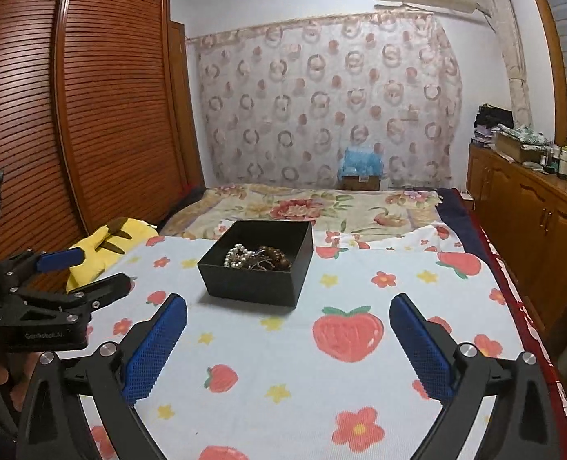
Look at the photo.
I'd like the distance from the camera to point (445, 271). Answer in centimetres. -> About 31.3 centimetres.
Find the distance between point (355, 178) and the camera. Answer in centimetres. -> Its depth is about 188.3 centimetres.
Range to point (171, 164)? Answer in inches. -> The depth is 50.4 inches.
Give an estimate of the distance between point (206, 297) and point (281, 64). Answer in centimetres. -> The distance is about 208.5 centimetres.
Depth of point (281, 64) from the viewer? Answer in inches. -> Close to 70.5 inches.
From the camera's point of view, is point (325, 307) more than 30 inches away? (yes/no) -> No.
